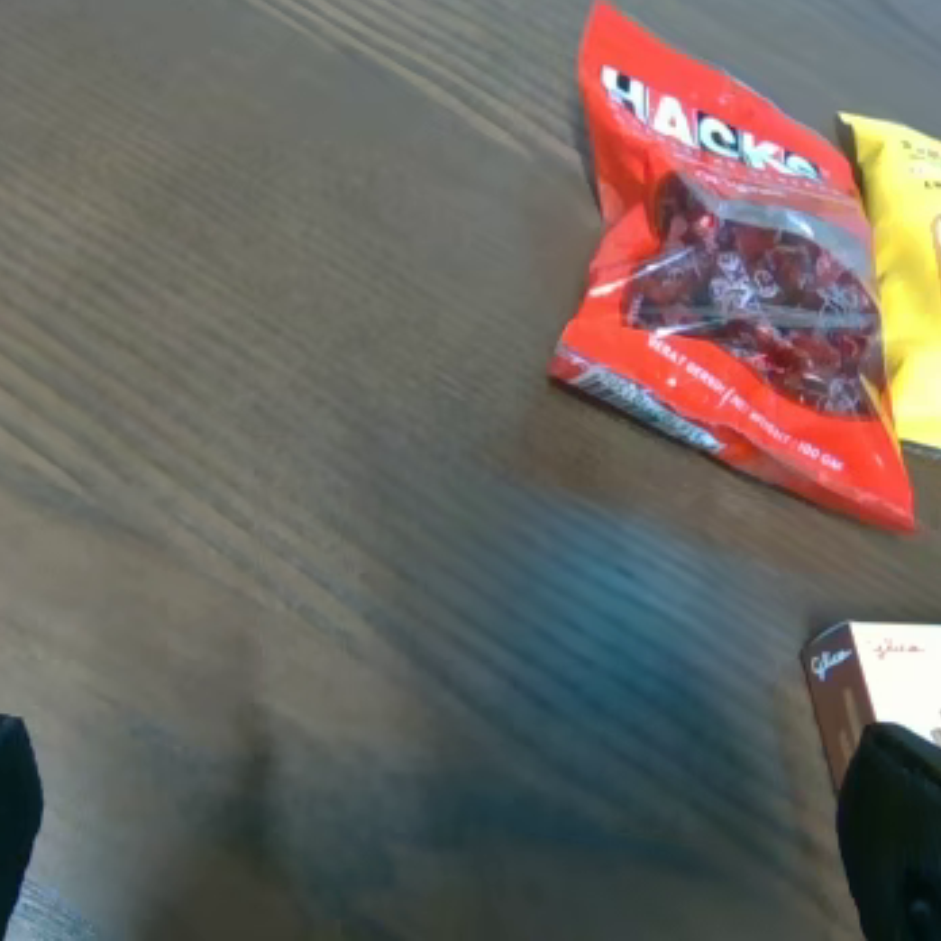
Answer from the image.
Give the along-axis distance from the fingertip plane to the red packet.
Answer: Roughly 146 mm.
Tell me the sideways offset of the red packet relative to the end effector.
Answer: From here, 76 mm to the right.
